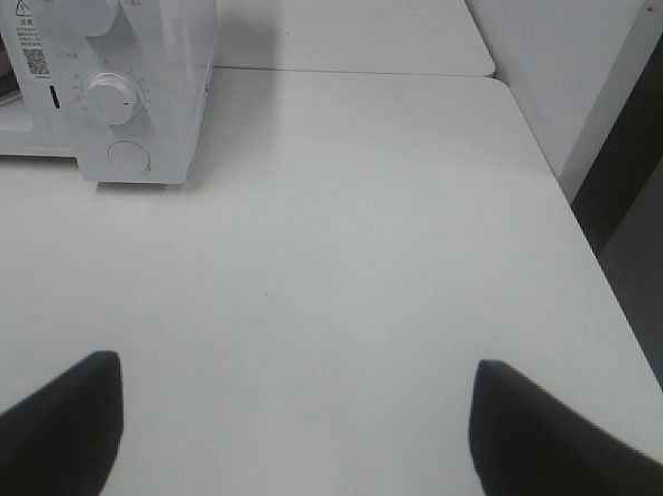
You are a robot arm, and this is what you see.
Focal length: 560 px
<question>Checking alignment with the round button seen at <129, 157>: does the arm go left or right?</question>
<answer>The round button seen at <129, 157>? left.</answer>
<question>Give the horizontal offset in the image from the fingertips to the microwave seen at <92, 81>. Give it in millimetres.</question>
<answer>Approximately 156mm to the left.</answer>
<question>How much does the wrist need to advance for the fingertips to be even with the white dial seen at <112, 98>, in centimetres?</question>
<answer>About 35.0cm along the axis.</answer>
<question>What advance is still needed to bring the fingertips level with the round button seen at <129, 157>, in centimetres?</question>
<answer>Around 39.1cm forward.</answer>
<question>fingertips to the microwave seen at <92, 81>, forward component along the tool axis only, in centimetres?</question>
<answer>Around 35.7cm forward.</answer>
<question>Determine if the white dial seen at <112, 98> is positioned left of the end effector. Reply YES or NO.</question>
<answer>YES</answer>
